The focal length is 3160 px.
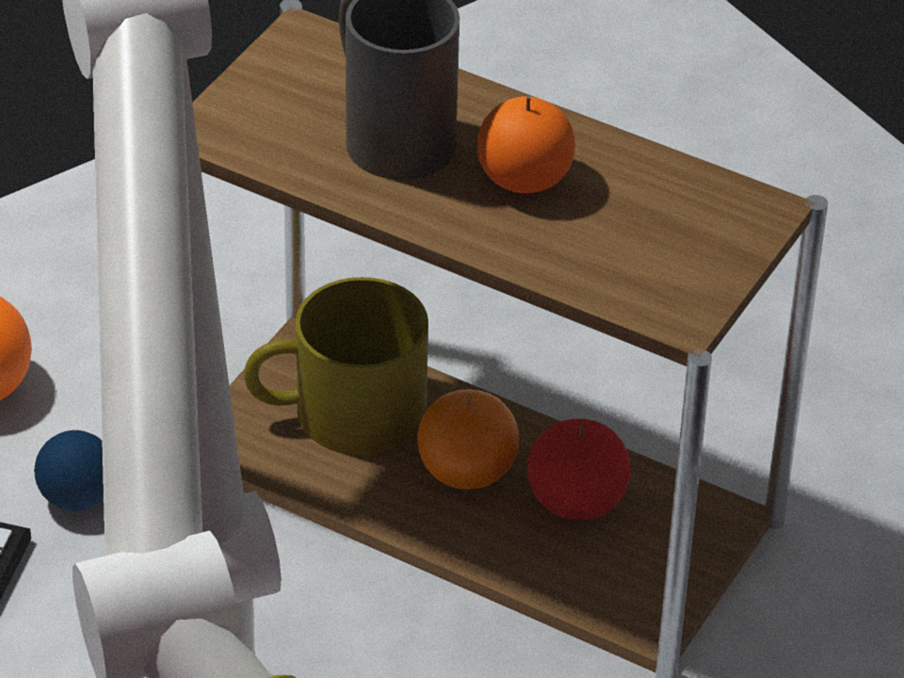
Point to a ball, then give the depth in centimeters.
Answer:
(71, 470), 211.3 centimeters

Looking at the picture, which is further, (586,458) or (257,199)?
(257,199)

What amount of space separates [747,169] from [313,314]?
0.419 meters

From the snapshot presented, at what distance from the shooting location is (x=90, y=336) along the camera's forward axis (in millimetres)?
2276

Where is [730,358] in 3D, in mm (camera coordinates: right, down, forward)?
(200, 14, 2274)

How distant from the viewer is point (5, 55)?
401.4cm

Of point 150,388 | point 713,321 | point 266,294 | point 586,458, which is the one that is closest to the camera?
point 150,388

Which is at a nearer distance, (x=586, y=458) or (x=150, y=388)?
(x=150, y=388)

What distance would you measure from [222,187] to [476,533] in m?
0.411

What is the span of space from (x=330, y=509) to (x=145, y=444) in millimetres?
567

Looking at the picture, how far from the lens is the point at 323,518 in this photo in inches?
84.23

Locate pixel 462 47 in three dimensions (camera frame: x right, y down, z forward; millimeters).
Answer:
(9, -233, 2528)

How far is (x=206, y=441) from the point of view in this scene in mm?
1838

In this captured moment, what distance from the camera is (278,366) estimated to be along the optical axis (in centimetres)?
224.1

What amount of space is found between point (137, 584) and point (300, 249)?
0.724 meters

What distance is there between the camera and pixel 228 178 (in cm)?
197.5

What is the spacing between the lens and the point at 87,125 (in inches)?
154.17

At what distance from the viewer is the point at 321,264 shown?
2.337 metres
